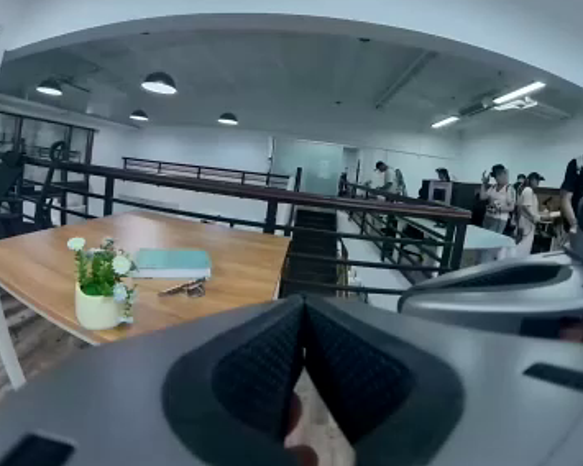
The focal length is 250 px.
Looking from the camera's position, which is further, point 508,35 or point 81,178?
point 81,178

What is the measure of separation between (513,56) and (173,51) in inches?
200.73

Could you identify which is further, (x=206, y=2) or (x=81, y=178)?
(x=81, y=178)

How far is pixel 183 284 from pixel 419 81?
5206mm

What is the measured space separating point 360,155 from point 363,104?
1283 millimetres

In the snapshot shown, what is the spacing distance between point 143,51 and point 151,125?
2597 millimetres

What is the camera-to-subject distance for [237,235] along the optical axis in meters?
1.241

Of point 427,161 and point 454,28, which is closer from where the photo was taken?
point 454,28

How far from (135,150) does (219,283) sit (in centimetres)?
715.0

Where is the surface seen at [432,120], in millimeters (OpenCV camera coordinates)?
(3600, -2691, 5254)

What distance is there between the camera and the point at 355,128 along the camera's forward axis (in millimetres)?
5521

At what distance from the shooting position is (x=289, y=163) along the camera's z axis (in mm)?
6021

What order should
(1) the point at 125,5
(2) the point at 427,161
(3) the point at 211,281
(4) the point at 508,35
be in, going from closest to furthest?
(3) the point at 211,281, (4) the point at 508,35, (1) the point at 125,5, (2) the point at 427,161

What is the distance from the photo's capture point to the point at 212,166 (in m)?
6.068

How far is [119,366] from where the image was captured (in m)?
0.060

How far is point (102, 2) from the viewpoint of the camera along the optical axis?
1178 mm

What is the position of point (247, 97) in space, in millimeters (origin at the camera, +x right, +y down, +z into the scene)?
(-1104, -3218, 5301)

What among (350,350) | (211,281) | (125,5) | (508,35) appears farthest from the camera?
(125,5)

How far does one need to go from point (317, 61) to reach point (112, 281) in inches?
187.00

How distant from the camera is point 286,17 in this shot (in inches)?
44.91

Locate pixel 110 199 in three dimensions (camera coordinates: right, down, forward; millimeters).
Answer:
(-1355, -193, 1629)

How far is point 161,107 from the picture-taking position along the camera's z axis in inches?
217.05

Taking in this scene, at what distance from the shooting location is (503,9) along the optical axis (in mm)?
923
